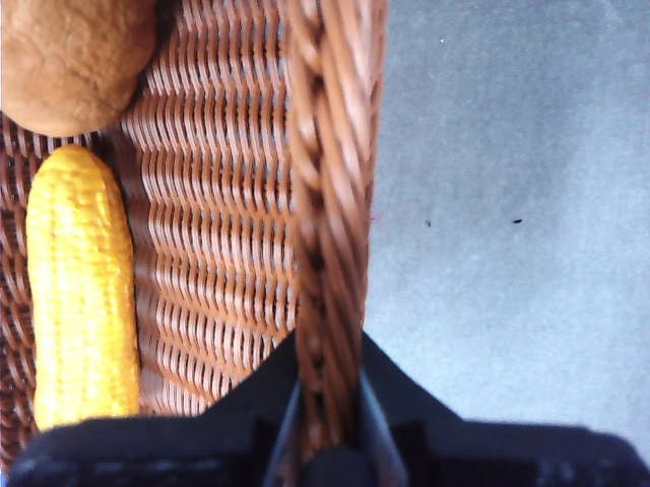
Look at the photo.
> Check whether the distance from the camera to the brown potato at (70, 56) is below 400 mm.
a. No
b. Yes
b. Yes
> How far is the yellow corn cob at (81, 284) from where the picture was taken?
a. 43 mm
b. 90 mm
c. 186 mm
c. 186 mm
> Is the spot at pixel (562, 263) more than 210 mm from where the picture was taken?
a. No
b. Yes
b. Yes
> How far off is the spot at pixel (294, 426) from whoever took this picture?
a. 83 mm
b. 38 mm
a. 83 mm
